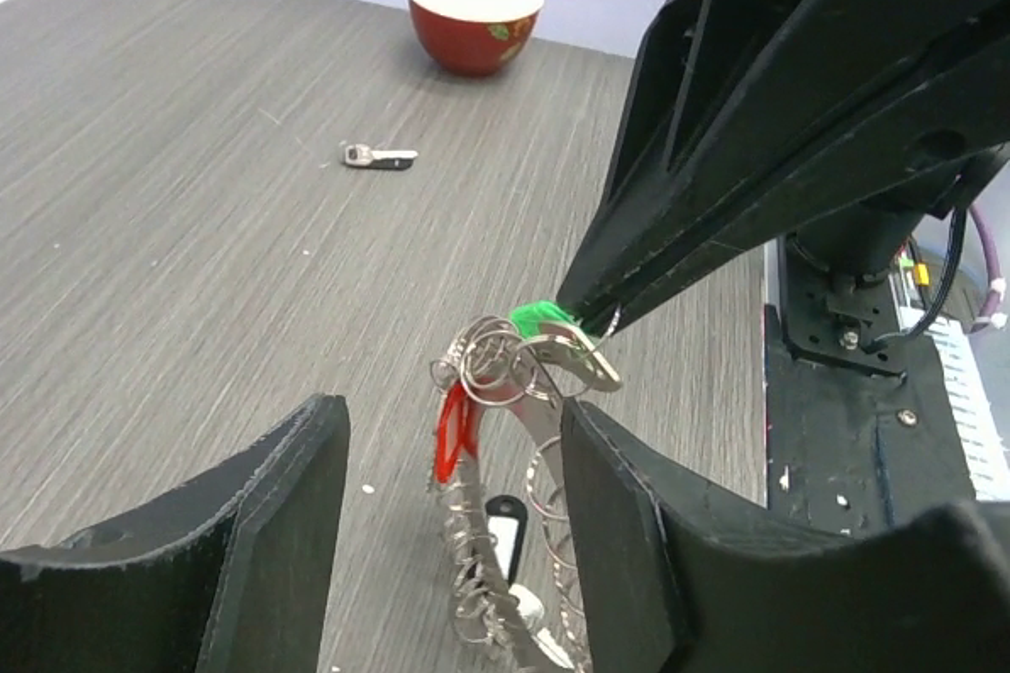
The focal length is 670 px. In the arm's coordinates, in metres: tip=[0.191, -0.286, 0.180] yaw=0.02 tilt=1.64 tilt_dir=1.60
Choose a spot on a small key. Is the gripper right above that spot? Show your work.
Small key: pixel (360, 156)
Where the gripper would land: (439, 655)
Offset right in the picture ≈ -0.066 m
Offset up in the picture ≈ 0.338 m
Picture right, in the arm's axes = (cos(yaw), sin(yaw)) = (cos(0.02), sin(0.02)) = (1.000, 0.020)
Picture up, in the arm's axes = (-sin(yaw), cos(yaw)) = (-0.020, 1.000)
Move = offset right × picture right + offset up × picture up = -0.066 × (1.000, 0.020) + 0.338 × (-0.020, 1.000) = (-0.073, 0.337) m
Goal = tip + move = (0.191, -0.286) + (-0.073, 0.337) = (0.118, 0.051) m
Length of the move = √((-0.073)² + 0.337²) = 0.345 m
Lined up (within 0.02 m)? 0.345 ≥ 0.02, so no
